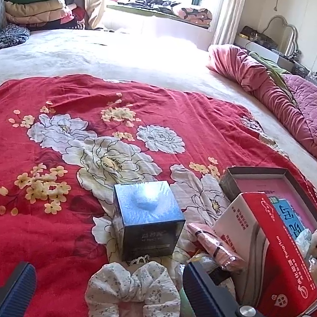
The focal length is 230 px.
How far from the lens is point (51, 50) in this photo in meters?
0.95

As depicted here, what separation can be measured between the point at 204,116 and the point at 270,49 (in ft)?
9.90

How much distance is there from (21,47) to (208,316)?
128.3cm

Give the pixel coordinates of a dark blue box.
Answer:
(147, 220)

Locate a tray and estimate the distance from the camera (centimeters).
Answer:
[256,175], 48.7 centimeters

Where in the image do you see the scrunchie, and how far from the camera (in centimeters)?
(133, 310), 19.2 centimeters

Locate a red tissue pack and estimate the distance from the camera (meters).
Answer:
[277,252], 0.236 meters

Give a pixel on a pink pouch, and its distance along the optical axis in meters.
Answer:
(215, 250), 0.259 meters

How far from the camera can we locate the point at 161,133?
0.54 metres

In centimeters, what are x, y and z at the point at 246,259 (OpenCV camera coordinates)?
(12.0, 12.2, 26.4)

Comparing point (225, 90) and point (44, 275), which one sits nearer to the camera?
point (44, 275)

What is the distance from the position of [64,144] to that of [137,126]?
0.18m

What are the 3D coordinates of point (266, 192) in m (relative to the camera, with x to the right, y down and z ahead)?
(0.242, 0.062, 0.469)

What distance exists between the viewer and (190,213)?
0.35 metres

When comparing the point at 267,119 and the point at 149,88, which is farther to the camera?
the point at 267,119

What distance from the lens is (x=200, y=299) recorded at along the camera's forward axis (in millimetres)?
87

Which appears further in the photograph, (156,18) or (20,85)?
(156,18)

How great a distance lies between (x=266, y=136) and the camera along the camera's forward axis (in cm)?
72.3

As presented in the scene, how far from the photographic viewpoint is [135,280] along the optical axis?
20.2 centimetres

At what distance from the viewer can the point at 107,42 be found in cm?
125.3

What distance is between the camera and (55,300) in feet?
0.66

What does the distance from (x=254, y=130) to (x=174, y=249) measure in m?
0.56
